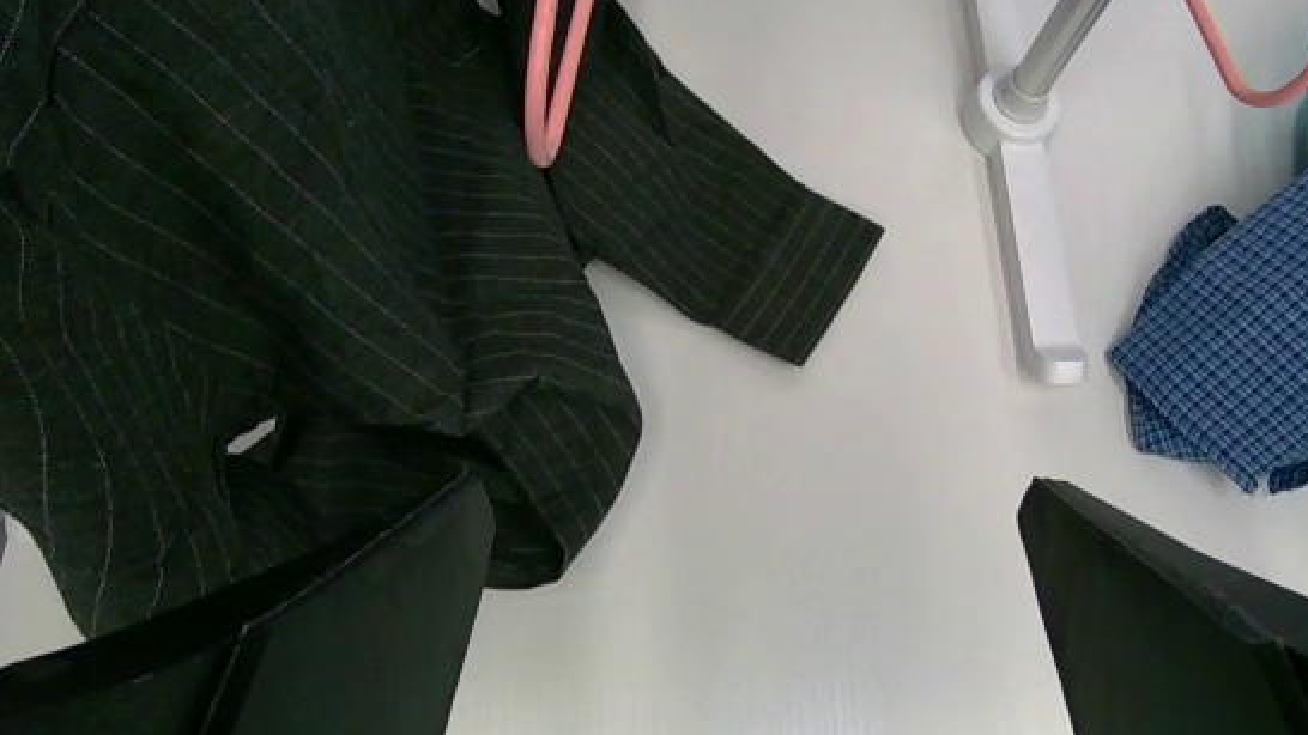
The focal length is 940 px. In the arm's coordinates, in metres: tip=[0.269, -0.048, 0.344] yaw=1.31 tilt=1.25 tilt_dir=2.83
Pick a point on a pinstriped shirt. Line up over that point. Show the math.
Pinstriped shirt: at (279, 209)
Going straight down, the gripper lands at: (656, 671)
Error right in the image ≈ -0.121 m
Error up in the image ≈ 0.101 m
Image right, in the arm's axes = (cos(yaw), sin(yaw)) = (cos(1.31), sin(1.31)) = (0.258, 0.966)
Image up, in the arm's axes = (-sin(yaw), cos(yaw)) = (-0.966, 0.258)
Move = error right * image right + error up * image up = -0.121 * (0.258, 0.966) + 0.101 * (-0.966, 0.258) = (-0.129, -0.091) m
New position = tip + move = (0.269, -0.048) + (-0.129, -0.091) = (0.140, -0.139) m
Length of the move = sqrt((-0.129)^2 + (-0.091)^2) = 0.158 m
Lined up already (within 0.02 m)? 0.158 >= 0.02, so no
